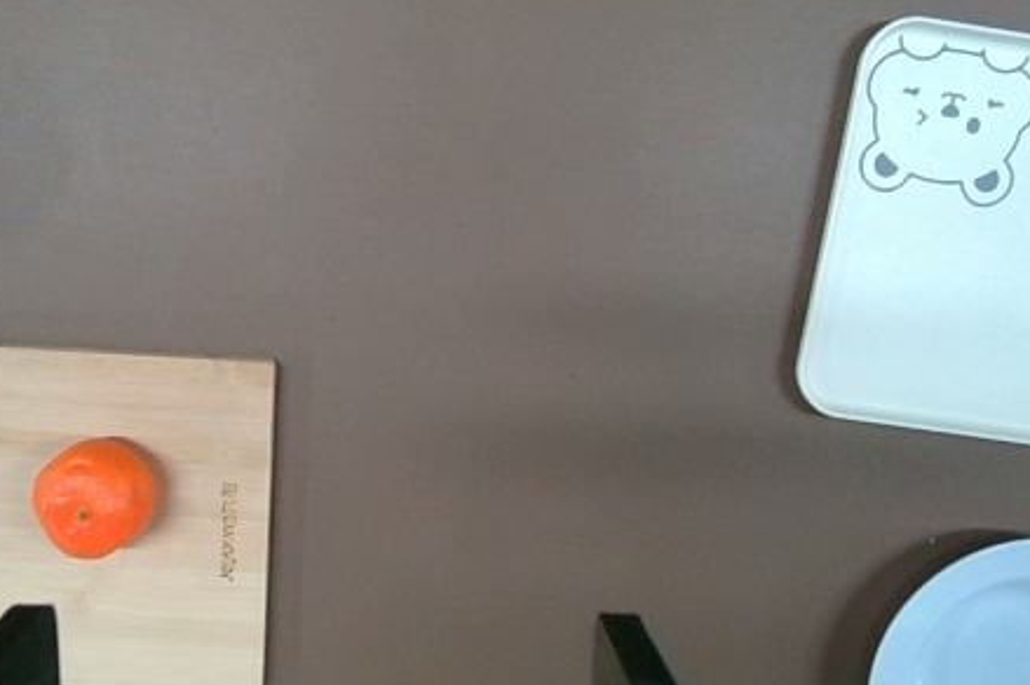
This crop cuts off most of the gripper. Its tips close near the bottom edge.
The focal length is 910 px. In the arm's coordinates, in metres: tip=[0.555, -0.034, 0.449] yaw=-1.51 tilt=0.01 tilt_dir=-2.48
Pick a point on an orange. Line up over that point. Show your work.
Orange: pixel (92, 491)
Spot straight below the gripper: (367, 348)
Gap right in the picture ≈ -0.170 m
Gap up in the picture ≈ -0.079 m
Picture right, in the arm's axes = (cos(yaw), sin(yaw)) = (cos(-1.51), sin(-1.51)) = (0.061, -0.998)
Picture up, in the arm's axes = (-sin(yaw), cos(yaw)) = (0.998, 0.061)
Move = gap right * picture right + gap up * picture up = -0.170 * (0.061, -0.998) + (-0.079) * (0.998, 0.061) = (-0.089, 0.165) m
Target = tip + move = (0.555, -0.034) + (-0.089, 0.165) = (0.466, 0.131) m
Distance to move = sqrt((-0.089)^2 + 0.165^2) = 0.187 m
Lined up already (within 0.02 m)? 0.187 >= 0.02, so no
